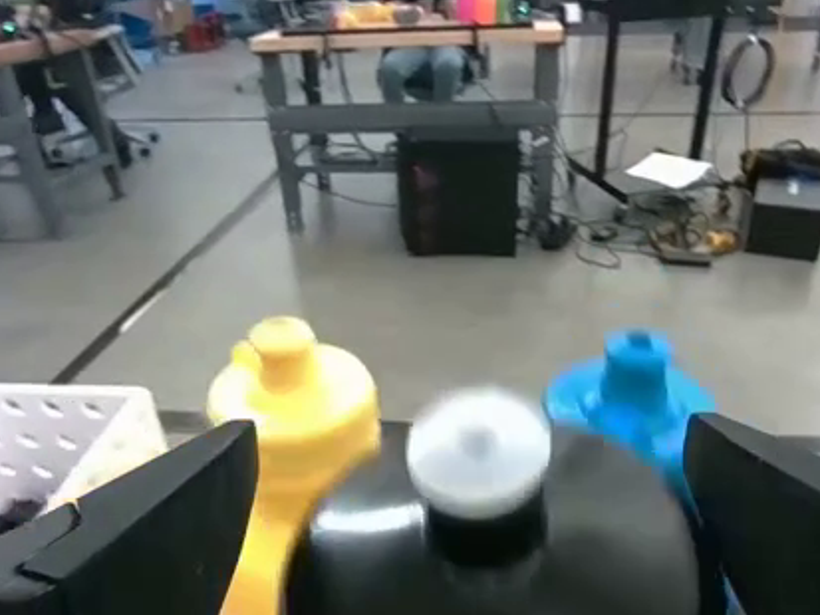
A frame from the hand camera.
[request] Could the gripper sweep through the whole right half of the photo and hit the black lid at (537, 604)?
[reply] Yes
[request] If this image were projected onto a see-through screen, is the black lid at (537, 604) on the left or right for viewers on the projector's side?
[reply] Right
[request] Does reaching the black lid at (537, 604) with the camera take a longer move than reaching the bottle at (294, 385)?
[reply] No
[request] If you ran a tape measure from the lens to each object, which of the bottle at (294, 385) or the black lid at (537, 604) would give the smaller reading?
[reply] The black lid
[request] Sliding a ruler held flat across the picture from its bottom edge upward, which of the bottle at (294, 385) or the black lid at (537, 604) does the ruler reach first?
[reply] The black lid
